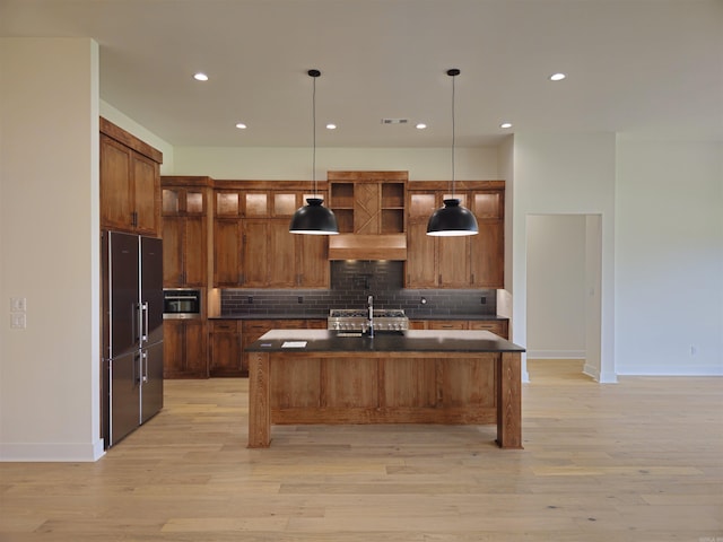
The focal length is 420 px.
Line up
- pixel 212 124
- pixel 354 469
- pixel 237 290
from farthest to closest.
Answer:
1. pixel 237 290
2. pixel 212 124
3. pixel 354 469

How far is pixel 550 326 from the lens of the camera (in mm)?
7484

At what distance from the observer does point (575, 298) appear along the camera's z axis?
7.46 m

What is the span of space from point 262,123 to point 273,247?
182 cm

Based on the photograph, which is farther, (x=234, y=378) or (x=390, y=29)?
(x=234, y=378)

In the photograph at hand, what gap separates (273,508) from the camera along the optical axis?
2.72 metres

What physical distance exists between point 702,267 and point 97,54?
7.98m

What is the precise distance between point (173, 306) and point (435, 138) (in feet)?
14.9

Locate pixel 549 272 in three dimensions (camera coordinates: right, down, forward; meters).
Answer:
(3.34, 0.03, 7.50)

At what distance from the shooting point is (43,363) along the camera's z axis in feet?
11.1

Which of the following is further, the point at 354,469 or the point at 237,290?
the point at 237,290

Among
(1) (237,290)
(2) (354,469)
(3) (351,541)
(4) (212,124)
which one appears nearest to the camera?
(3) (351,541)

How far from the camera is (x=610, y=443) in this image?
3.79 metres

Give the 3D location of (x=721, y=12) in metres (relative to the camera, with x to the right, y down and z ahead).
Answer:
(2.62, -1.88, 3.07)

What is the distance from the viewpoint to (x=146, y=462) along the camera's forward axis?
11.2 feet

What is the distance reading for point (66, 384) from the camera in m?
3.39

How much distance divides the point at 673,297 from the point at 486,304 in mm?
2709

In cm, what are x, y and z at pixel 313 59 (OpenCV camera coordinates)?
(-43, -188, 375)

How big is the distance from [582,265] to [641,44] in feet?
15.3

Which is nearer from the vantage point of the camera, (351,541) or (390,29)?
(351,541)

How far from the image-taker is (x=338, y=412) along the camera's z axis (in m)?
4.14

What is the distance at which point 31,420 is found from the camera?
3.38m

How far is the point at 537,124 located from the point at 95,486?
6.01m
